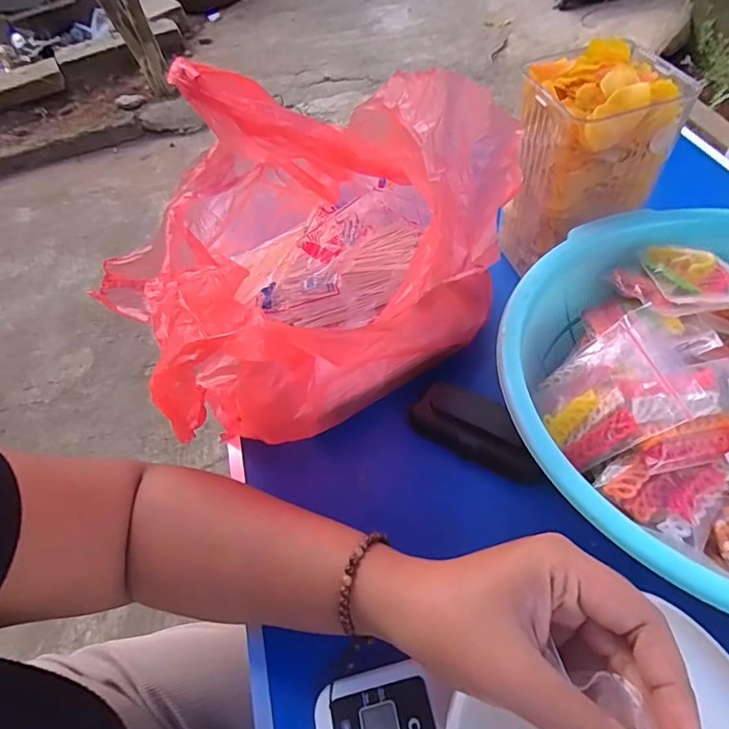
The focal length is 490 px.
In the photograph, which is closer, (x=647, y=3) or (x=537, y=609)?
(x=537, y=609)

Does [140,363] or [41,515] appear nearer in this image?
[41,515]

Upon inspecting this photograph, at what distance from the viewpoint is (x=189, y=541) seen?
29.1 cm

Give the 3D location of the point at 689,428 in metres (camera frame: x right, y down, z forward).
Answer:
(0.193, 0.038, 0.290)

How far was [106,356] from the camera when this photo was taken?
138.8 cm

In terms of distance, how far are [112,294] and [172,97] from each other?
2.064 metres

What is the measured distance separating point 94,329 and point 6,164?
1.057 meters

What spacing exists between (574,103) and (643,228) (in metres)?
0.109

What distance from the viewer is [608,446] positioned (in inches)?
11.52

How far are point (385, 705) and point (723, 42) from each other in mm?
2427

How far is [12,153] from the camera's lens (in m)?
1.923

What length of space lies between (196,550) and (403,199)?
332 millimetres

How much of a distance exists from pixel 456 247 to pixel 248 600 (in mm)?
229

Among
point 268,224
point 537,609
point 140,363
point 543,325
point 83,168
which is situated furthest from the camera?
point 83,168

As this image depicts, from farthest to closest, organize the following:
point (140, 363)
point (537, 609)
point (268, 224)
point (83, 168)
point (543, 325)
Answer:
point (83, 168)
point (140, 363)
point (268, 224)
point (543, 325)
point (537, 609)

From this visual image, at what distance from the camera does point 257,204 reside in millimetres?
444

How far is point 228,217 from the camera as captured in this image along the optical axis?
399 millimetres

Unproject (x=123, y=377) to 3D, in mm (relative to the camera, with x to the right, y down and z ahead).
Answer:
(-649, 36, 1317)

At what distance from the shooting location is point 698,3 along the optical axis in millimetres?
1792

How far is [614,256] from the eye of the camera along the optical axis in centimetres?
39.0

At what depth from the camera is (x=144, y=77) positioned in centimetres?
217.9

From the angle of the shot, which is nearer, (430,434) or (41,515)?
(41,515)

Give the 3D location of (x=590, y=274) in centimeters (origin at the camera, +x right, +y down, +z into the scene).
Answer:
(18.1, -7.2, 39.3)
